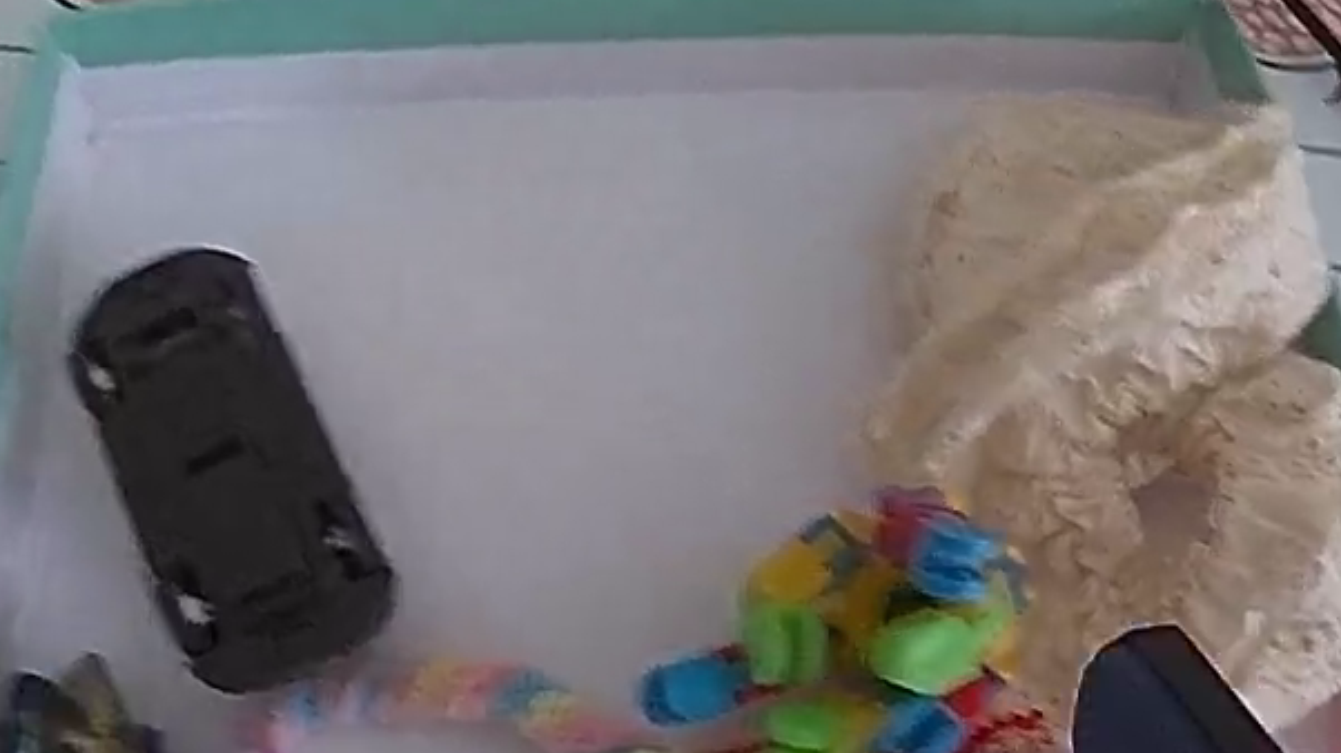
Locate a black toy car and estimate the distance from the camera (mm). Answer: 230,497, 199 mm
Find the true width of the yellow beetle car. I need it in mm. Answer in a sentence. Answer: No yellow beetle car in view, so I can't say.
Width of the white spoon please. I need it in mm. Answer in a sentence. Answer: I can't see the white spoon here.
